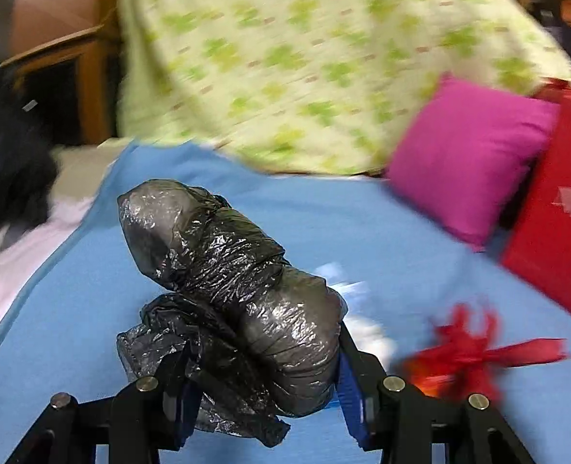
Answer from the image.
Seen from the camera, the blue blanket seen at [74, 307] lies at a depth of 0.282 m.
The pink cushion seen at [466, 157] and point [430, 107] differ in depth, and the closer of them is the pink cushion seen at [466, 157].
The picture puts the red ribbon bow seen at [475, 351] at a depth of 0.225 m.
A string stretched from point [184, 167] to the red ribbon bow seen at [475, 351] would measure 0.590 m.
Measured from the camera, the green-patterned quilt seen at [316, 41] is 0.846 m away.
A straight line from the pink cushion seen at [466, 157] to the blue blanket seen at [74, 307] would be 0.675 m long.
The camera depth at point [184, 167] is 0.587 m.
